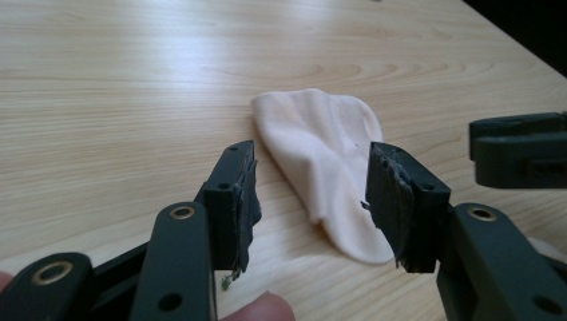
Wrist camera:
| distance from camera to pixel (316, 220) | 145mm |
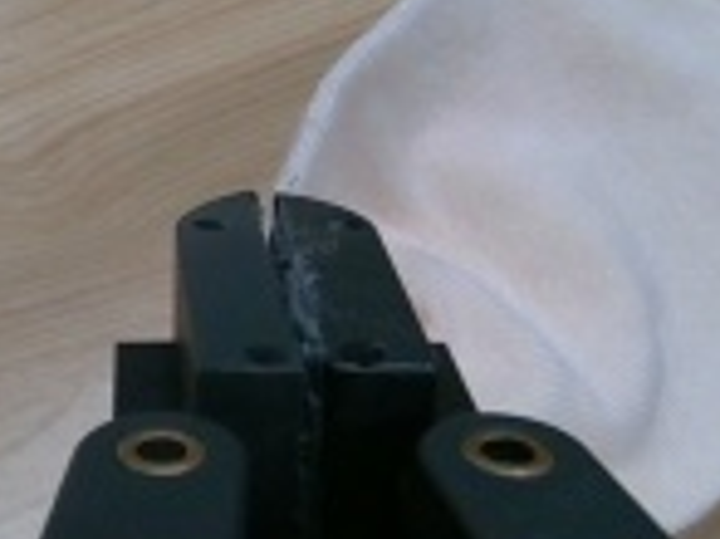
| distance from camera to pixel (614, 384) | 173mm |
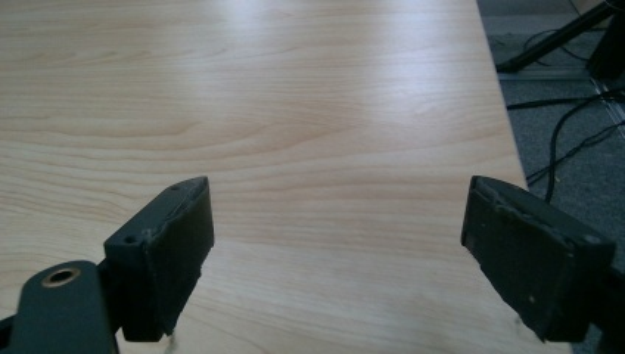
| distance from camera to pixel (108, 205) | 189mm |
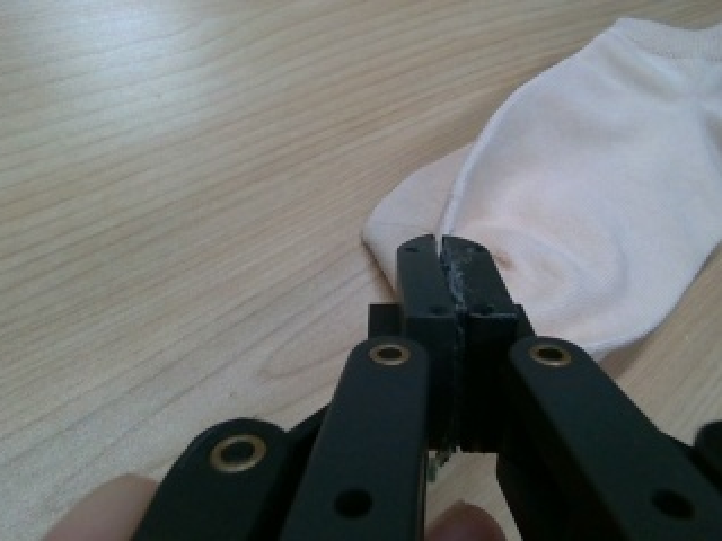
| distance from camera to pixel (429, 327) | 80mm |
